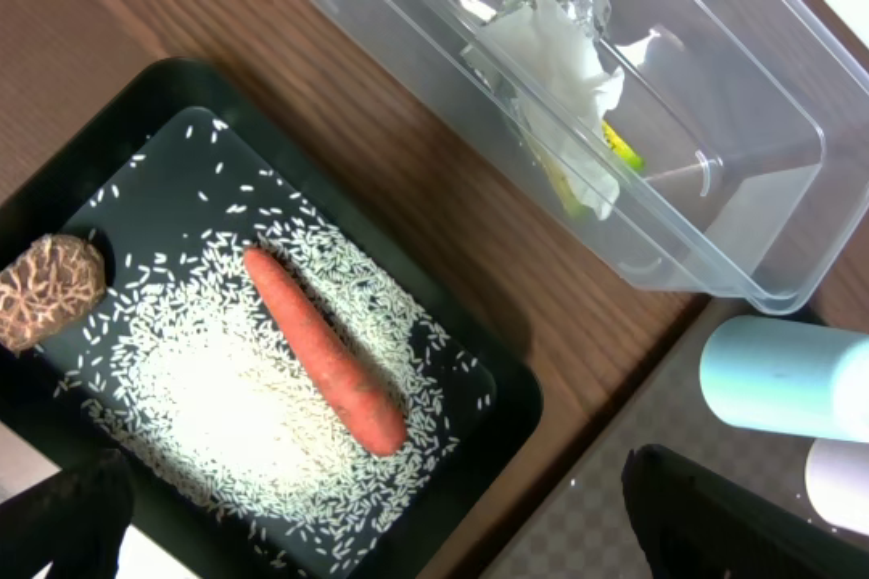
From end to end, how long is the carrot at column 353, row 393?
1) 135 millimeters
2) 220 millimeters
1
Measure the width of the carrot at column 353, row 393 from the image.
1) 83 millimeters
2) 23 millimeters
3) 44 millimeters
2
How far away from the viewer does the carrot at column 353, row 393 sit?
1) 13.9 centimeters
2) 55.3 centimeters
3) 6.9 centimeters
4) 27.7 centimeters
4
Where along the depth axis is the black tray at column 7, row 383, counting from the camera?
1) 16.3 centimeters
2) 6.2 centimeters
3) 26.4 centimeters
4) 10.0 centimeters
3
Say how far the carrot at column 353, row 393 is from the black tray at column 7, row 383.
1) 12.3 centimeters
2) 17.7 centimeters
2
